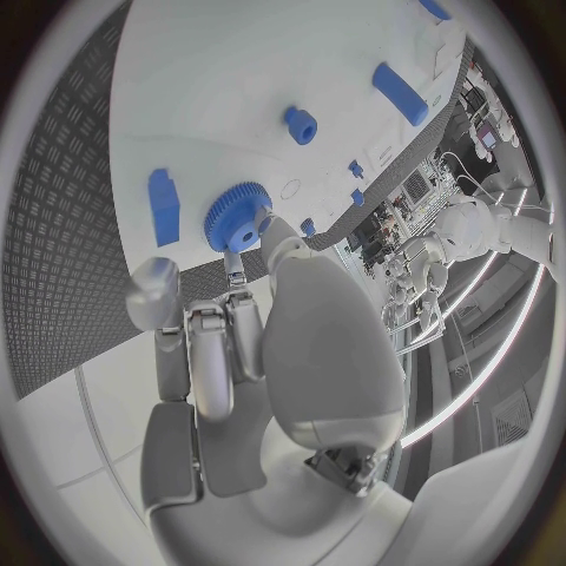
Which is closest to the camera between the spot at (288, 155) and the spot at (234, 152)? spot at (234, 152)
Locate a gear with one point. (236, 217)
Kindly provide the distance between the spot at (339, 140) and the spot at (356, 199). Give it in millimetres. Roughly is fine. Just the number. 178
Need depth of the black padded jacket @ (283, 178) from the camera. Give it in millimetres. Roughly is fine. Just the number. No black padded jacket in view
Would you say the blue block @ (163, 204) lies more than 100 millimetres from where the camera is? Reply YES or NO. NO
